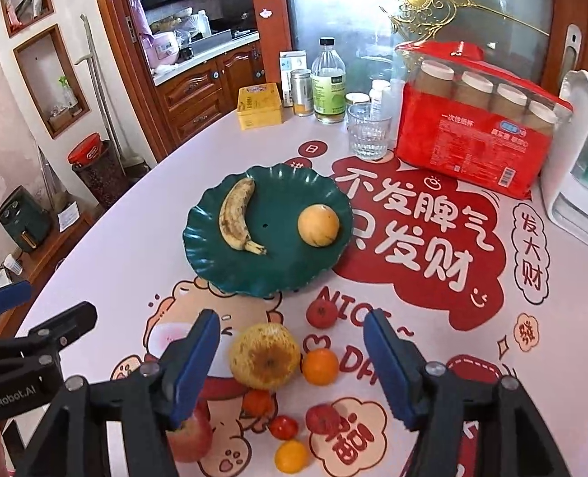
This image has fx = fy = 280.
(1) Which is farther from the spot the photo was taken from, the surface at x=232, y=85 or the surface at x=120, y=95? Return JSON.
Solution: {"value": "surface at x=232, y=85"}
(2) Let me know the depth of the surface at x=457, y=348. Use cm. Return JSON.
Solution: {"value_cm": 26.5}
(3) What's the depth of the surface at x=65, y=332 in this frame? Use cm. Return JSON.
Solution: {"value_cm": 10.5}
